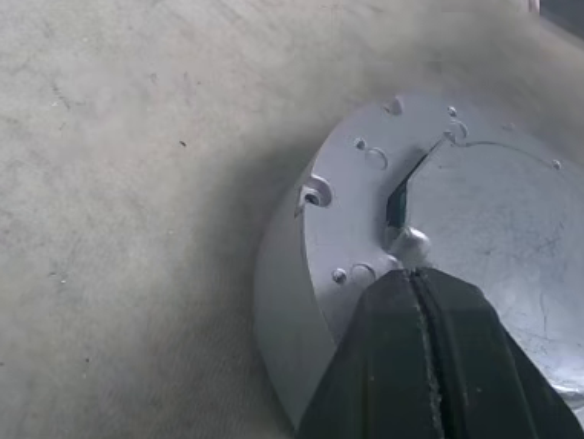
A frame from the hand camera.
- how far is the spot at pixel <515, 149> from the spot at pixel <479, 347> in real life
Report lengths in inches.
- approx. 3.0 in
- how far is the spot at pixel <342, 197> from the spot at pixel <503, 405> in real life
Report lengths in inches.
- approx. 2.3 in
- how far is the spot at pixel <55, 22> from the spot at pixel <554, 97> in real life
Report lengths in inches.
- approx. 7.5 in
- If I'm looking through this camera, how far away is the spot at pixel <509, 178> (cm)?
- approx. 12.6 cm
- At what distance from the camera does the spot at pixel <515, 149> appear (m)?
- approx. 0.134 m
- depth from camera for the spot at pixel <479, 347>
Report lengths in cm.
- approx. 6.9 cm
